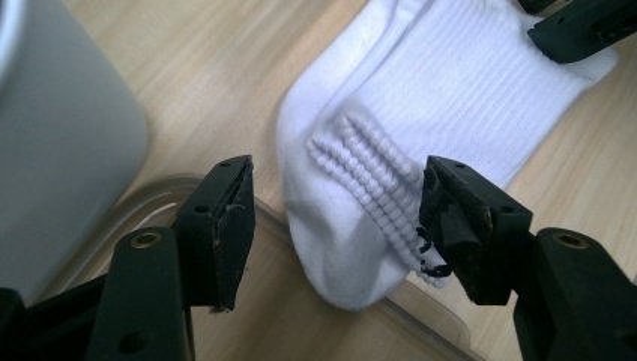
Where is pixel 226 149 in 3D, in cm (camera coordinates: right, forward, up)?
(-3.8, 13.4, 1.3)

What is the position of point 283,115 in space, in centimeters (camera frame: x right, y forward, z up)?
(-1.3, 12.1, 2.4)

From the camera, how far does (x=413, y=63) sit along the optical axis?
0.418 feet

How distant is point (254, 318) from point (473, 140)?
107 mm

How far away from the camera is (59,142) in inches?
2.99

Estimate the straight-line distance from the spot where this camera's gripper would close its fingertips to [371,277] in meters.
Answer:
0.026

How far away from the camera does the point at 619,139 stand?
159 millimetres

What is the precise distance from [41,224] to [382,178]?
97 millimetres

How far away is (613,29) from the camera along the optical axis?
0.397 feet

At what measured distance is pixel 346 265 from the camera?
0.103 meters

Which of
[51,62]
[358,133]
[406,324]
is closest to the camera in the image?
[51,62]

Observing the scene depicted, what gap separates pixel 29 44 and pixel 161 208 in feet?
0.248

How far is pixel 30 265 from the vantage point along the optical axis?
9.4 centimetres

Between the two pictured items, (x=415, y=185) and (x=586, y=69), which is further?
(x=586, y=69)

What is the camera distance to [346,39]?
0.464ft

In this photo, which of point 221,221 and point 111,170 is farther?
point 111,170

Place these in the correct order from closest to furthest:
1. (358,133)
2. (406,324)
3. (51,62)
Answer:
(51,62) < (358,133) < (406,324)

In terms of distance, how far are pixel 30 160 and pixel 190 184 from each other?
60mm

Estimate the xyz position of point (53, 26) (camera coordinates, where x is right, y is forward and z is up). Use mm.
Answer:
(-54, 65, 31)

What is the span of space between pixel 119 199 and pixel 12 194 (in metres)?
0.052

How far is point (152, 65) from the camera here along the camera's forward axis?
137mm

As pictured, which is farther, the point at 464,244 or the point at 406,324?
the point at 406,324

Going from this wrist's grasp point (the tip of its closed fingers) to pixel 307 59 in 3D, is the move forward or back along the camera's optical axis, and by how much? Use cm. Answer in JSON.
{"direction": "forward", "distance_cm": 3.3}

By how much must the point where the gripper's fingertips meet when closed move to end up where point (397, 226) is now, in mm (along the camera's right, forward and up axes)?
(16, -8, -7)

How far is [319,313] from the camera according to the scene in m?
0.126

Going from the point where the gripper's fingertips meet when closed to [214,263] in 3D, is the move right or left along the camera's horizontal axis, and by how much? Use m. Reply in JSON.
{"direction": "left", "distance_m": 0.032}

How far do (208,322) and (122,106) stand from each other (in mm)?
81
